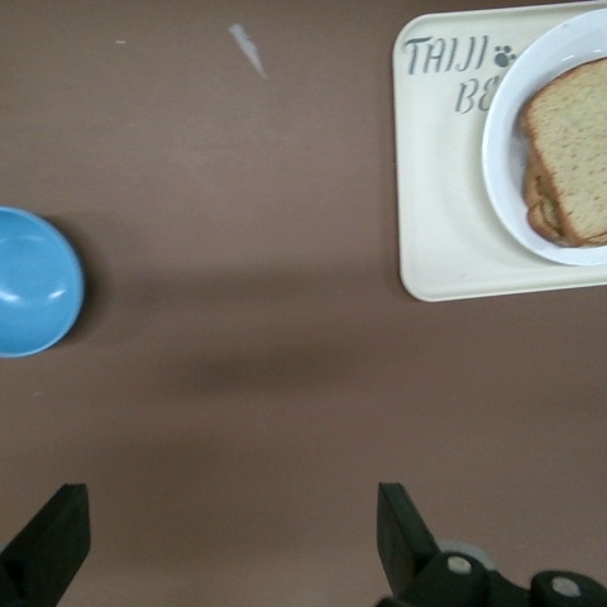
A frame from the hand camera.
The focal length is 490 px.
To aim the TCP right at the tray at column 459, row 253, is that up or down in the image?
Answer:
Up.
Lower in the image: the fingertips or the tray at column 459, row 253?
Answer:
The fingertips.
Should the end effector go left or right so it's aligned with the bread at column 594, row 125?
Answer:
Right.
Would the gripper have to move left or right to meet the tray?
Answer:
Right.
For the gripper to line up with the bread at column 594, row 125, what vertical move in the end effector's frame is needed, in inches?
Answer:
7.8 in up.
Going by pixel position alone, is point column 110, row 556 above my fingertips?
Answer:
No.
